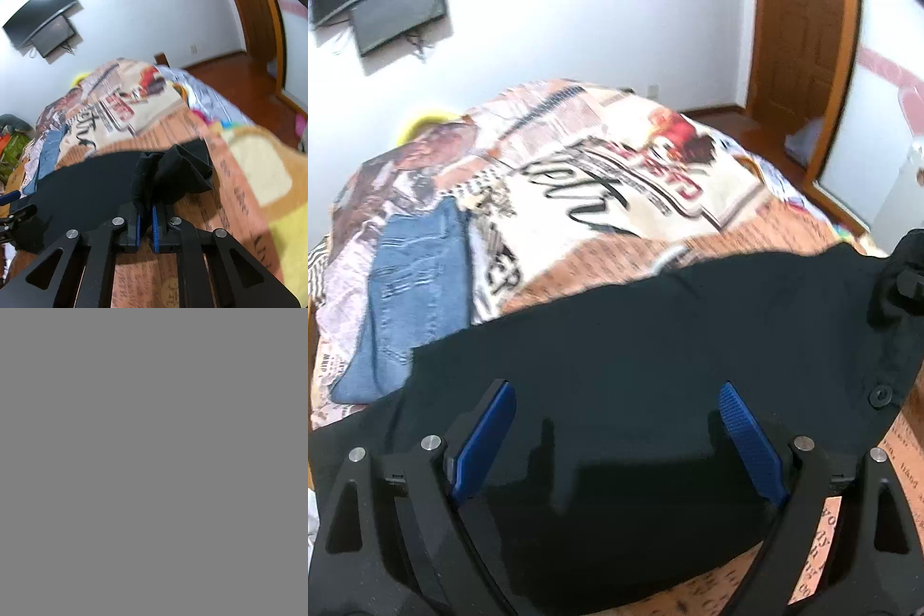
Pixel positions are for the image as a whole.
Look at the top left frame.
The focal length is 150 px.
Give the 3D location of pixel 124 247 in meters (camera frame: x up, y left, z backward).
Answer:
(-0.050, 0.015, -0.065)

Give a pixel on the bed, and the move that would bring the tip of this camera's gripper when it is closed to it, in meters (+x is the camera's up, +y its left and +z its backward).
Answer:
(224, 213), offset (-0.031, -0.093, -0.023)

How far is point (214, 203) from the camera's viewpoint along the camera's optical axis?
16.3 centimetres

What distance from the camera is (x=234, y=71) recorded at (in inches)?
48.19

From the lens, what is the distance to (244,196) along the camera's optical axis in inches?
5.73

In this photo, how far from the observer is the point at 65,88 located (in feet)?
3.94

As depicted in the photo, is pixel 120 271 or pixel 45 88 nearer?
pixel 120 271

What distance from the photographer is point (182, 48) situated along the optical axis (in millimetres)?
1297

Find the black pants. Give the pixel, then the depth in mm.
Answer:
(91, 190), 207 mm

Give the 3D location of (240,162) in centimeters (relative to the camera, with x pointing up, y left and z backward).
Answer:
(-1.1, -11.7, -17.3)

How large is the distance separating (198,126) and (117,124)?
0.19 m

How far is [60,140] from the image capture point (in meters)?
0.49

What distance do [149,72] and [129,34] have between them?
3.613 feet

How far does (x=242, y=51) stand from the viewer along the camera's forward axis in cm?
143.2

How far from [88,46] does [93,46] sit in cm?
5.2

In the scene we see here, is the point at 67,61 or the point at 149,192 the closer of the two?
the point at 149,192

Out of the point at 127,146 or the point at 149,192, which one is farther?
the point at 127,146

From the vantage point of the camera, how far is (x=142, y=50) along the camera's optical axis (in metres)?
1.22

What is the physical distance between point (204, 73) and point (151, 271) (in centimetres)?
168.2

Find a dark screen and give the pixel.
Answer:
[53,31]
